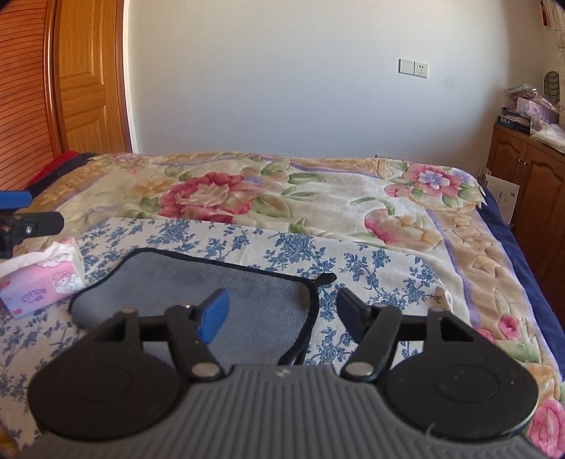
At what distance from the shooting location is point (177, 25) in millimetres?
1209

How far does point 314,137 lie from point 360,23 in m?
0.761

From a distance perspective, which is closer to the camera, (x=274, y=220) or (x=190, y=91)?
(x=274, y=220)

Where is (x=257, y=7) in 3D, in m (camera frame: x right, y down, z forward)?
(-0.152, -1.297, 1.099)

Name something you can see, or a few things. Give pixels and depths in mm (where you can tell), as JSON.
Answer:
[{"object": "wooden door", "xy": [89, 77], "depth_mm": 1118}, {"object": "pink tissue pack", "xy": [42, 278]}, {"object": "towel", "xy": [219, 282]}, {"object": "floral blanket", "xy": [282, 197], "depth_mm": 617}]

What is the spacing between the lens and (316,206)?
57.3 cm

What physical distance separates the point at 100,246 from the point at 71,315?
0.201 m

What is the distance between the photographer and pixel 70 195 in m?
0.592

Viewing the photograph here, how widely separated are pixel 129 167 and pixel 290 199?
626 millimetres

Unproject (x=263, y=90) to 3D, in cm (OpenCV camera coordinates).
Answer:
(-11.9, -83.0, 138.9)

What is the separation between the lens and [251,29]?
118.5 centimetres

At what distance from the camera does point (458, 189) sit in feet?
2.081

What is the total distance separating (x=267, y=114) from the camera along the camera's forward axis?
1464 mm

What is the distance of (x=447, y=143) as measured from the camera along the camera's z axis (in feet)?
4.191

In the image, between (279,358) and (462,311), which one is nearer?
(279,358)

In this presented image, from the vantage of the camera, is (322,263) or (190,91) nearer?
(322,263)

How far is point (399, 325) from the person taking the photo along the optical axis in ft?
0.254

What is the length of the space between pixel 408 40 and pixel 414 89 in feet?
0.981
